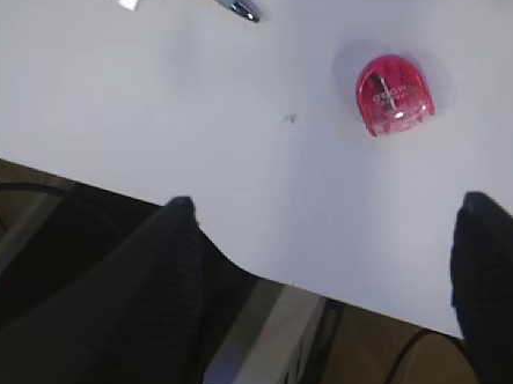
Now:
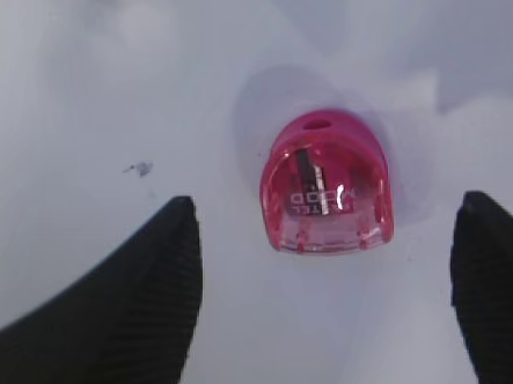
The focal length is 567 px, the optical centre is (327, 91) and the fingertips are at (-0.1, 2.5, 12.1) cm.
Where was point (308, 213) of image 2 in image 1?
[384, 104]
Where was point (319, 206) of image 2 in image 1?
[389, 100]
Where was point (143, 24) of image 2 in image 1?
[277, 37]
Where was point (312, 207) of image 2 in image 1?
[385, 101]
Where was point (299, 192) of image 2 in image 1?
[376, 94]
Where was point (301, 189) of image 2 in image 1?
[377, 92]
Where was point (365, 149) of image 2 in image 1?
[404, 61]
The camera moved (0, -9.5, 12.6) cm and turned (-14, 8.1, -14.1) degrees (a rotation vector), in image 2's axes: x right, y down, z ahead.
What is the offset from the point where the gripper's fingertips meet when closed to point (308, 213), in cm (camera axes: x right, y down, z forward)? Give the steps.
Match in image 1: (384, 104)
Lens distortion: small
With the camera's turn undone = (384, 104) rotated by (14, -8.1, 14.1) degrees = (317, -31)
Disparity in y = -31 - 213 = -244 px
Pixels from centre = -31 - 91 = -122 px
Depth = (focal length * move down - pixels from centre * move ahead) / disparity = (567 * (-9.5) - (-122) * 12.6) / (-244) = (-5386.5 - (-1537.2)) / (-244) = -3849.3 / (-244) = 15.8 cm
Right of the camera = (x - centre x) * depth / focal length = (308 - 327) * 15.8 / 567 = -0.5 cm
Down from the camera = (y - centre y) * depth / focal length = (213 - 91) * 15.8 / 567 = 3.4 cm
From the fingertips = (right, down, depth) - fingertips = (-0.5, 3.4, 15.8) - (-0.1, 2.5, 12.1) = (-0.4, 0.9, 3.7) cm
Between the fingers? no
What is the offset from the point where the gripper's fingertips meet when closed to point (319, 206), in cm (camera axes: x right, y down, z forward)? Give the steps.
Match in image 1: (389, 100)
Lens distortion: small
With the camera's turn undone = (389, 100) rotated by (14, -8.1, 14.1) degrees = (323, -34)
Disparity in y = -34 - 206 = -240 px
Pixels from centre = -34 - 91 = -125 px
Depth = (focal length * move down - pixels from centre * move ahead) / disparity = (567 * (-9.5) - (-125) * 12.6) / (-240) = (-5386.5 - (-1575)) / (-240) = -3811.5 / (-240) = 15.9 cm
Right of the camera = (x - centre x) * depth / focal length = (319 - 327) * 15.9 / 567 = -0.2 cm
Down from the camera = (y - centre y) * depth / focal length = (206 - 91) * 15.9 / 567 = 3.2 cm
From the fingertips = (right, down, depth) - fingertips = (-0.2, 3.2, 15.9) - (-0.1, 2.5, 12.1) = (-0.1, 0.7, 3.8) cm
Between the fingers? no
